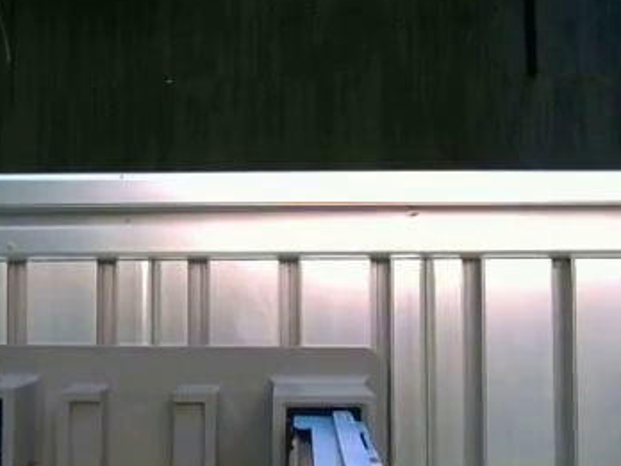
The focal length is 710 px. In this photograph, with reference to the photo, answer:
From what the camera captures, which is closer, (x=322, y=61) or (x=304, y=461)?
(x=304, y=461)

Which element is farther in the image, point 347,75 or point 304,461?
point 347,75

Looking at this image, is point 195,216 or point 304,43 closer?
point 195,216

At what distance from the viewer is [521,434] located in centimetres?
30.2

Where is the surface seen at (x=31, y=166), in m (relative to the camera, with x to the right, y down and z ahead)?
(-0.440, -0.104, 1.104)

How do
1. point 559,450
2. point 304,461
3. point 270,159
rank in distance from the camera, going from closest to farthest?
point 304,461 → point 559,450 → point 270,159

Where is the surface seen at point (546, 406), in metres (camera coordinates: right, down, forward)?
(0.102, 0.075, 0.304)

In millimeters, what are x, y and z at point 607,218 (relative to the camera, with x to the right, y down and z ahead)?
(130, -6, 312)

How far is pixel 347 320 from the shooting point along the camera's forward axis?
0.304 m

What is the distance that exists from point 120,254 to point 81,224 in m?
0.022

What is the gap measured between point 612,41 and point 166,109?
0.709 meters

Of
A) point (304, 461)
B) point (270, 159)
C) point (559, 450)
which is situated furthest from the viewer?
point (270, 159)

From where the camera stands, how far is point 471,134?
1.110 m

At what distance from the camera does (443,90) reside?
1117mm

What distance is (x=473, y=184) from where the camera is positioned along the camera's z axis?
312mm

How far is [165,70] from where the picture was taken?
43.96 inches

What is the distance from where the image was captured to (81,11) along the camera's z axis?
3.689 feet

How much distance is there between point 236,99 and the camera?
1.112m

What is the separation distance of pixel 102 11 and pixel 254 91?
27.5 cm

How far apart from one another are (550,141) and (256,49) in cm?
48.1

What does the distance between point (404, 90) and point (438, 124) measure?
0.075 meters

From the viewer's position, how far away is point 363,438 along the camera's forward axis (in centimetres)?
22.2

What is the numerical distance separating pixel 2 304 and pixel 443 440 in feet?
0.651
